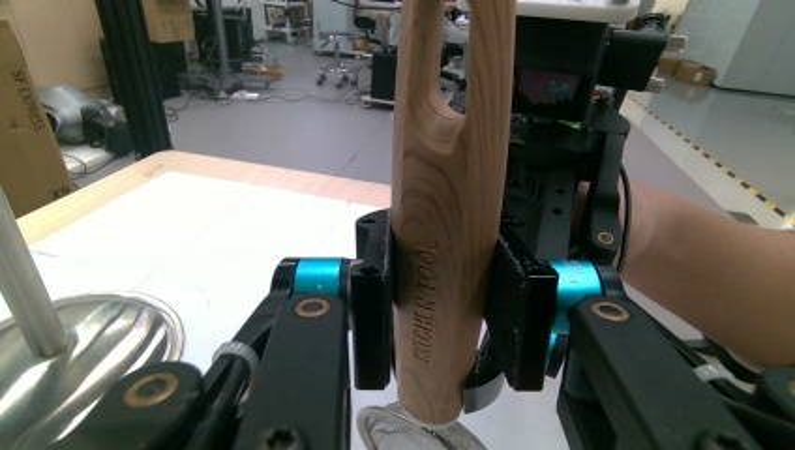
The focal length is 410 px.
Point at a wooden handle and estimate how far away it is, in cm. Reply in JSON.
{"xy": [450, 145], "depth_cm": 8.2}
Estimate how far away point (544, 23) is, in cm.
14.0
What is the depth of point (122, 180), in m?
0.54
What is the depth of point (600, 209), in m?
0.14
